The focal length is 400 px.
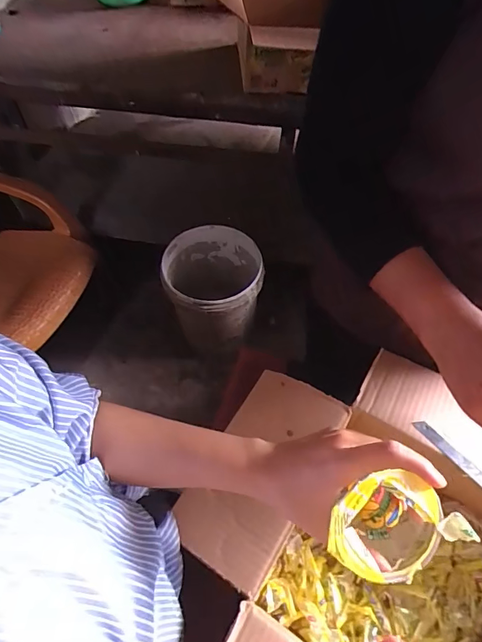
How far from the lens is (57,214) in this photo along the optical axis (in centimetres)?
125.5

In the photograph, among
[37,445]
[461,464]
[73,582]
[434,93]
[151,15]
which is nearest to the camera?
[73,582]

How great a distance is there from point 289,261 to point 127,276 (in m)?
0.539

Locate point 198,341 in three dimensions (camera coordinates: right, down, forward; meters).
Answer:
(-0.145, 0.069, 1.380)

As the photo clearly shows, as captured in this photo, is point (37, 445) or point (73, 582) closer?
point (73, 582)

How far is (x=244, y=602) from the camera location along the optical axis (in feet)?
1.269

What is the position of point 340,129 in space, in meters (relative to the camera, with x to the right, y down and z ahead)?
(0.209, -0.404, 0.849)

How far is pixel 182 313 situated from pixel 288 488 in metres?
1.072

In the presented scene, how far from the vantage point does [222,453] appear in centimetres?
32.8

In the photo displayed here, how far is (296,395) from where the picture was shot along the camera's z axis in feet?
1.664

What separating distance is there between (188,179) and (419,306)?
2.872 ft

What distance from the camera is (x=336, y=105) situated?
79.1cm

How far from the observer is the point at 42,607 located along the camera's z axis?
22.0cm

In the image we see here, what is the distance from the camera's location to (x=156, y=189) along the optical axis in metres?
1.162

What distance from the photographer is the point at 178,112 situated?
96.3cm

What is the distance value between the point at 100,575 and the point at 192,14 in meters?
1.412

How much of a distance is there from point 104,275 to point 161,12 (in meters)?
0.806

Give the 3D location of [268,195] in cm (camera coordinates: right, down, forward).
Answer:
(7.6, -34.3, 109.9)

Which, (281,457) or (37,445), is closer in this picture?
(37,445)

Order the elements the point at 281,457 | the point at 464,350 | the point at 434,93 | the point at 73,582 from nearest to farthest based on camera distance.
the point at 73,582, the point at 281,457, the point at 464,350, the point at 434,93

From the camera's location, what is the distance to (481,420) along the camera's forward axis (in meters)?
0.334

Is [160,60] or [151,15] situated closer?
[160,60]

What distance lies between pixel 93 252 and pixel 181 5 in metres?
0.783
